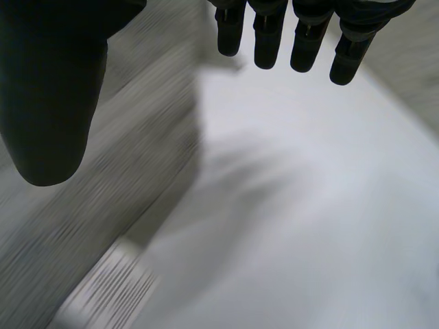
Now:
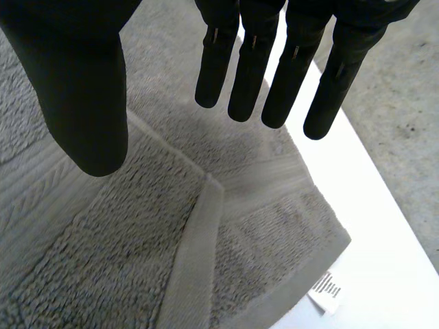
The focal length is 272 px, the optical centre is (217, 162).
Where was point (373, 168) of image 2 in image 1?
[409, 119]
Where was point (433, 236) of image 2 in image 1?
out of view
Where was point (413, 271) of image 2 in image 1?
out of view
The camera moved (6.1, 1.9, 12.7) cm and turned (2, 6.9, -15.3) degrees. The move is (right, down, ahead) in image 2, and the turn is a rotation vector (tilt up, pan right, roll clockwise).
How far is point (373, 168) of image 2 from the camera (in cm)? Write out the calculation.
In image 1: (409, 119)
Lens distortion: small
Corrected for the turn = (409, 119) rotated by (-2, -6.9, 15.3) degrees = (366, 175)
Shift in x = 366 - 373 = -7 px, too small to triangulate
Depth ≈ 46.9 cm
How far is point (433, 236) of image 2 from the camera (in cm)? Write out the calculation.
In image 1: out of view, so can't triangulate
Depth ≈ 43.0 cm
